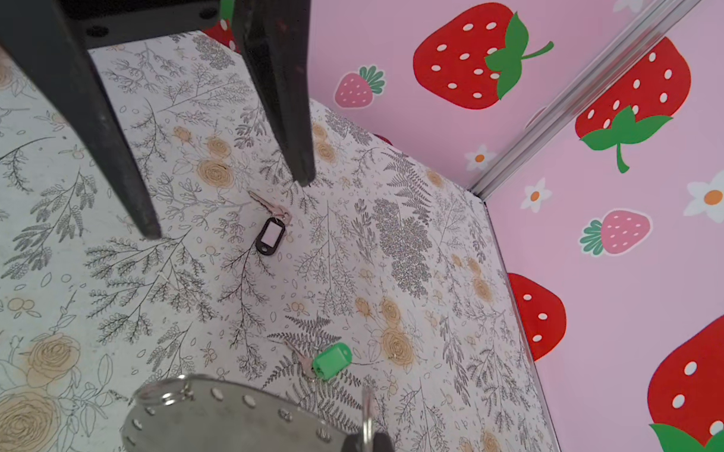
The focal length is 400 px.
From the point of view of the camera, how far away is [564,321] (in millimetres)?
584

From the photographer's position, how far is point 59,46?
0.331 ft

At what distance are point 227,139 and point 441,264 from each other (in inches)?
12.93

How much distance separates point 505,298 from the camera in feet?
2.047

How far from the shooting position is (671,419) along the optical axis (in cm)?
43.3

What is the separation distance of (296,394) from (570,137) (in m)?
0.619

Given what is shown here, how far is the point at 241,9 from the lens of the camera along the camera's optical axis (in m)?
0.144

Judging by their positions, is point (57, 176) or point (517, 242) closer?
point (57, 176)

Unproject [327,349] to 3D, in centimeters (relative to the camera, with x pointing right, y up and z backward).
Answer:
(-3.2, -11.2, -38.4)

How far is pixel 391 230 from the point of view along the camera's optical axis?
55.6cm

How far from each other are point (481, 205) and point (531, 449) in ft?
1.398

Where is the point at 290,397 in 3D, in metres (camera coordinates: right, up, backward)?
(-0.059, -0.136, -0.336)

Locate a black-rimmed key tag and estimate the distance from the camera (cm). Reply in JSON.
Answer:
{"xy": [271, 236], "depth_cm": 42.4}

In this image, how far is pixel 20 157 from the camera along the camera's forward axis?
1.069ft

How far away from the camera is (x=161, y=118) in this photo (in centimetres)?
43.6

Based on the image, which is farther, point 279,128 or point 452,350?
point 452,350

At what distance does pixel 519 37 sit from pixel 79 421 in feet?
2.323

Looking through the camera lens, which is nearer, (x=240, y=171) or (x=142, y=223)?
(x=142, y=223)
